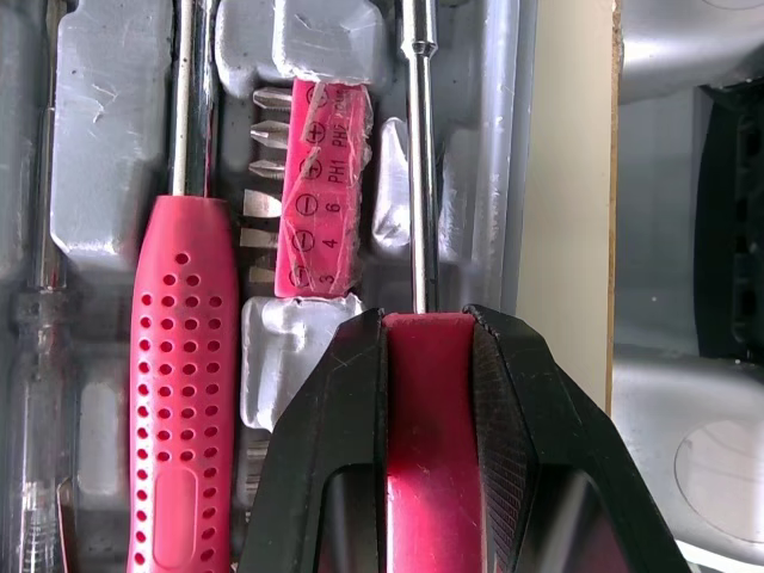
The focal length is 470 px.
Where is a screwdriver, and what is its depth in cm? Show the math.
Pixel: (184, 339)
Edge pixels: (135, 285), (237, 287)
Apparent size = sqrt((237 - 135)^2 + (287 - 285)^2) = 102 px
Actual size ≈ 2.1 cm
Distance = focal length * actual size / apparent size = 470 * 2.1 / 102 = 9.7 cm
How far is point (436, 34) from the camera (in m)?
0.105
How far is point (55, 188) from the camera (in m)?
0.095
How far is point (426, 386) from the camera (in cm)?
8.7
